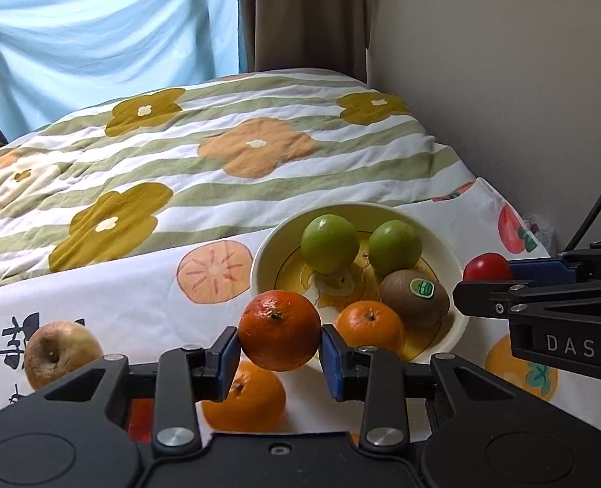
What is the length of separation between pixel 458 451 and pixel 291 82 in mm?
1227

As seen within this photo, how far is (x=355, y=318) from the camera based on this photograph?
0.844 feet

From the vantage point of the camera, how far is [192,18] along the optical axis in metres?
1.223

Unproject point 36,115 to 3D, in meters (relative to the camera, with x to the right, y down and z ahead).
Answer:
(-1.173, -0.594, 1.190)

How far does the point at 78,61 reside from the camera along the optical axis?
3.718ft

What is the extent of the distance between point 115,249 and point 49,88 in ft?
3.766

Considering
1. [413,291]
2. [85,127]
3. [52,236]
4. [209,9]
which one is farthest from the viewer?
[209,9]

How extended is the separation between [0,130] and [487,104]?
192.9 centimetres

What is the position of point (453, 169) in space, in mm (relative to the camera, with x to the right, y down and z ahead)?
(349, -170, 743)

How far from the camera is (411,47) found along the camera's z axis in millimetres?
1065

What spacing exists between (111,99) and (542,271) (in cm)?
150.3

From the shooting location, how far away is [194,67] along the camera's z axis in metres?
1.373

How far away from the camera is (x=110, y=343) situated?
289 mm

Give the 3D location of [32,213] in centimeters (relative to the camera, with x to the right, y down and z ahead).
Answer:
(-68.0, -8.3, 71.3)

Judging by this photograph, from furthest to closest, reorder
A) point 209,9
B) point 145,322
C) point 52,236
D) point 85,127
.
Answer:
point 209,9
point 85,127
point 52,236
point 145,322

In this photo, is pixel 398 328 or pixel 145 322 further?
pixel 145 322

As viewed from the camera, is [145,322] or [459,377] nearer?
[459,377]

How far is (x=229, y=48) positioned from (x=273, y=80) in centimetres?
45.1

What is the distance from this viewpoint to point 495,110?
0.827 metres

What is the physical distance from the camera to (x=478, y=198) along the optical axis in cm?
41.8

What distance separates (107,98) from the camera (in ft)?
4.247

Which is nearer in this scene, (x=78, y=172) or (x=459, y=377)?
(x=459, y=377)

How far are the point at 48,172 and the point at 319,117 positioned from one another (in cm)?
80.2
